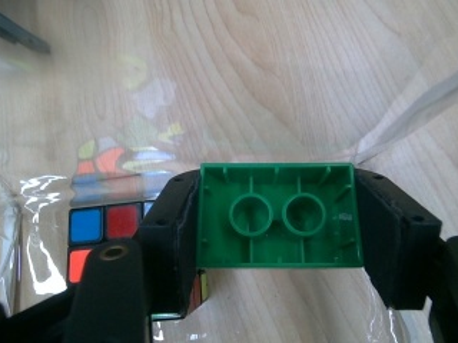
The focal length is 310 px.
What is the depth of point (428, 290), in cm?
7.3
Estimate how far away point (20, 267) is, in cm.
20.0
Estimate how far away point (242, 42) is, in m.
0.236
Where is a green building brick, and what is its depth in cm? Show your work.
Position in the image: (279, 215)
Edge pixels: (279, 163), (279, 266)
Apparent size = 266 - 163 = 103 px
Real size: about 3.1 cm
Depth = focal length * real size / apparent size = 310 * 3.1 / 103 = 9.3 cm
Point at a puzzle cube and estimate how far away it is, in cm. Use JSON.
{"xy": [100, 232], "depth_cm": 14.6}
